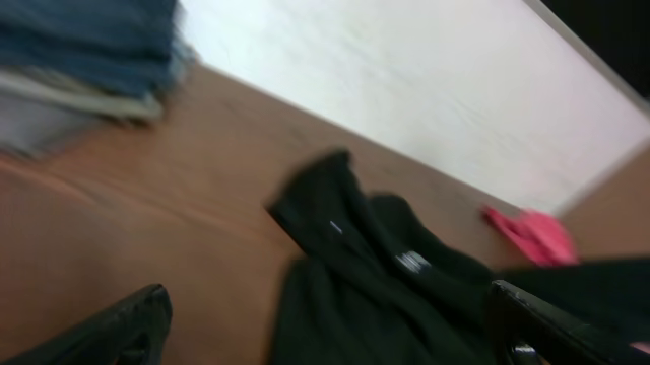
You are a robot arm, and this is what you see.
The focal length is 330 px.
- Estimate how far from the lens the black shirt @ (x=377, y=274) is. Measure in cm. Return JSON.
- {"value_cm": 35}
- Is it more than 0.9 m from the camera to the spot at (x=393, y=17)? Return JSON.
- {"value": false}
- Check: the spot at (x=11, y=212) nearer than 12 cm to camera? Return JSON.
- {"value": false}
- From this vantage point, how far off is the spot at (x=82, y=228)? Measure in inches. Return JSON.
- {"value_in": 9}
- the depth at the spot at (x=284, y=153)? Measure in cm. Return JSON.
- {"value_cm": 47}
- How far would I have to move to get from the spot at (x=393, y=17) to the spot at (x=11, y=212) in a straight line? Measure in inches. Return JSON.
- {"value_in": 21}
